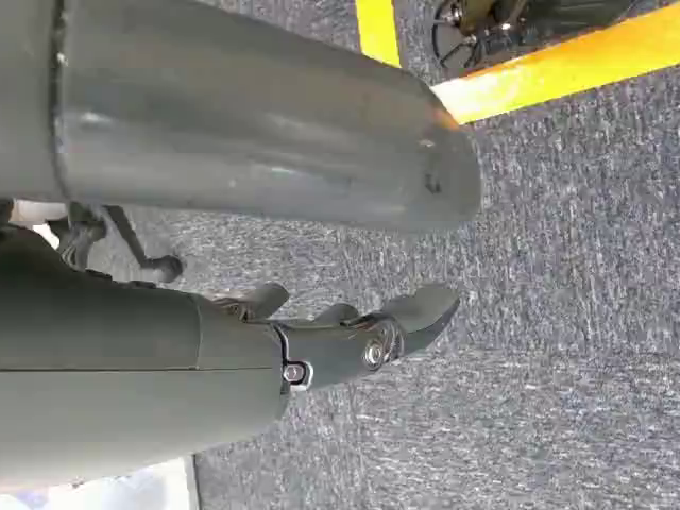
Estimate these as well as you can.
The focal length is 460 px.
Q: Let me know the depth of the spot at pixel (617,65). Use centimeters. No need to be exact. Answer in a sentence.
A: The z-distance from the camera to the spot at pixel (617,65) is 46cm.
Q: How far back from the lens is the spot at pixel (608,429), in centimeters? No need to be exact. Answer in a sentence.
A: By my estimate, the spot at pixel (608,429) is 49cm from the camera.
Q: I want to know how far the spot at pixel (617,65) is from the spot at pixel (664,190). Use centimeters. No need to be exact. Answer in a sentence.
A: In the real scene, the spot at pixel (617,65) and the spot at pixel (664,190) are separated by 13cm, point to point.
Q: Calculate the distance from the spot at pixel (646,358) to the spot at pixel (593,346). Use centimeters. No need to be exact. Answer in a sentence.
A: The distance of the spot at pixel (646,358) from the spot at pixel (593,346) is about 5cm.
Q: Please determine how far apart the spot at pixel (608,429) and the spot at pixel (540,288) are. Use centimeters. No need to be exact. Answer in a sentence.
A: Measured in 3D, the distance from the spot at pixel (608,429) to the spot at pixel (540,288) is 16cm.
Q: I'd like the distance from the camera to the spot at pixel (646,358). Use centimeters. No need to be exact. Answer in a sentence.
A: The camera is separated from the spot at pixel (646,358) by 46cm.
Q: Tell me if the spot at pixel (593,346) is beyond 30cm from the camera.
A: yes
